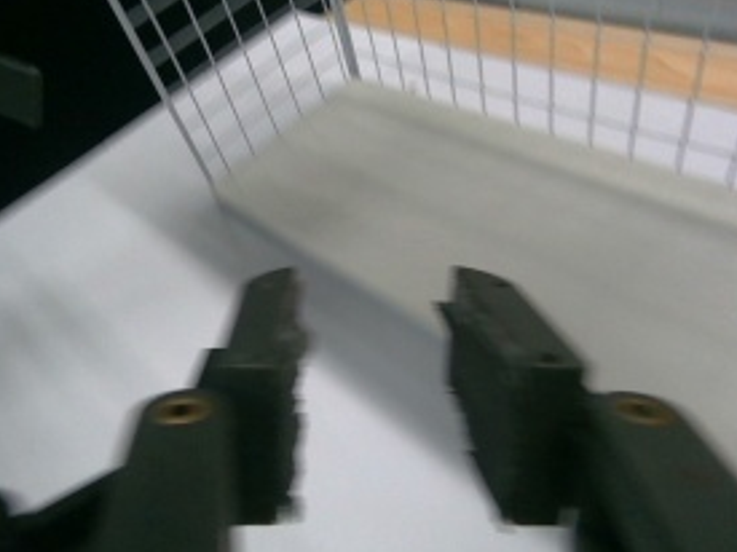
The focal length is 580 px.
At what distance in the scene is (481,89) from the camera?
41.4 centimetres

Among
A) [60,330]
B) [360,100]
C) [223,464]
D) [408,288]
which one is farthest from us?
[360,100]

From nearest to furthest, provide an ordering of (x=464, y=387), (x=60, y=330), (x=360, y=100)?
(x=464, y=387)
(x=60, y=330)
(x=360, y=100)

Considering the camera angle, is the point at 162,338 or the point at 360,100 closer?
the point at 162,338

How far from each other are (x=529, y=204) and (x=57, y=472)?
0.976 ft

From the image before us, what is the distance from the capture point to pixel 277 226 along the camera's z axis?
372 mm

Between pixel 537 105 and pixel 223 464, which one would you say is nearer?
pixel 223 464

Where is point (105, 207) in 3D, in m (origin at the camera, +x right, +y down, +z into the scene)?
(-0.210, -0.055, 0.452)

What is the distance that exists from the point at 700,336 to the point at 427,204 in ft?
0.516

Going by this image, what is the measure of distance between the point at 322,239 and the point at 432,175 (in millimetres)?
80

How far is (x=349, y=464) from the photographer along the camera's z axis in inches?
10.69

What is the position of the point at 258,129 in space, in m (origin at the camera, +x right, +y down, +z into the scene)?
(-0.089, -0.118, 0.467)

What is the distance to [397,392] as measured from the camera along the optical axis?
0.291m

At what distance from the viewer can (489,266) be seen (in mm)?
312

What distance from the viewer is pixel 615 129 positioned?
36.9cm

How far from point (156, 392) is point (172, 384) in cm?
1.0

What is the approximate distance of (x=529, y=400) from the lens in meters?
0.074

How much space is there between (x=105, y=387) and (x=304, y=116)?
24.4 cm

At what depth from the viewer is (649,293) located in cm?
28.1

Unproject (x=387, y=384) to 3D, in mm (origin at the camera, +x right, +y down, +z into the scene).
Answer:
(9, 55, 295)

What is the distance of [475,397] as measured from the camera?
0.087m

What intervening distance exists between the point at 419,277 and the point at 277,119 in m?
0.221

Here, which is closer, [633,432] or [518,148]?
[633,432]
